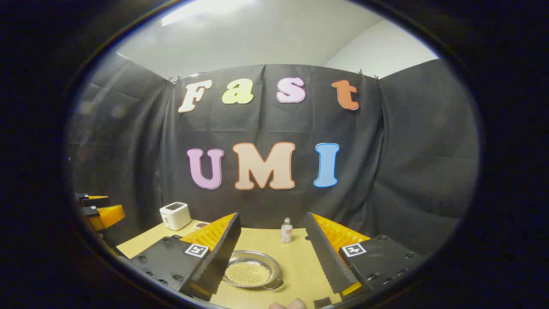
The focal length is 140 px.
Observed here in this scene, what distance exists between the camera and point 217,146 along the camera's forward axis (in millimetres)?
828

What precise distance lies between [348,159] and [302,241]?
67.0 centimetres

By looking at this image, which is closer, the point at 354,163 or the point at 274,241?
the point at 274,241

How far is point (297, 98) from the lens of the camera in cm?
83.5

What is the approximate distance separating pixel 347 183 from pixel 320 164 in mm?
253

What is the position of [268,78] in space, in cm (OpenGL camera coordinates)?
(-4.8, 63.9, -83.3)

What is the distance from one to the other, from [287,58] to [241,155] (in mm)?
1293

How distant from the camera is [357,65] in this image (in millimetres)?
869

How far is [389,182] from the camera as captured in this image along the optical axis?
68.8 centimetres

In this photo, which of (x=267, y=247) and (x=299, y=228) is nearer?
(x=267, y=247)

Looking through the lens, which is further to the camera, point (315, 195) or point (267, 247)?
point (315, 195)

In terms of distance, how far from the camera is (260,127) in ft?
2.725

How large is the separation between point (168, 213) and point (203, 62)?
4.954 ft

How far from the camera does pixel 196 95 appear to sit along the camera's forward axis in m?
0.809

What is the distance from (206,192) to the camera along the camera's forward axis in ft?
2.704

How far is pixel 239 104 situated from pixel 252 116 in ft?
0.458

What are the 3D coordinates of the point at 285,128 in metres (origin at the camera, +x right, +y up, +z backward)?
(0.062, 0.208, -0.831)

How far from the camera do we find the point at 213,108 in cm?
82.6

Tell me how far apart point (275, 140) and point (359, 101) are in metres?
0.739

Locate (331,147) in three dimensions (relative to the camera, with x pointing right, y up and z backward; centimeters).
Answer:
(36.6, 7.6, -83.4)

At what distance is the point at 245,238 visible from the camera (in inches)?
27.07
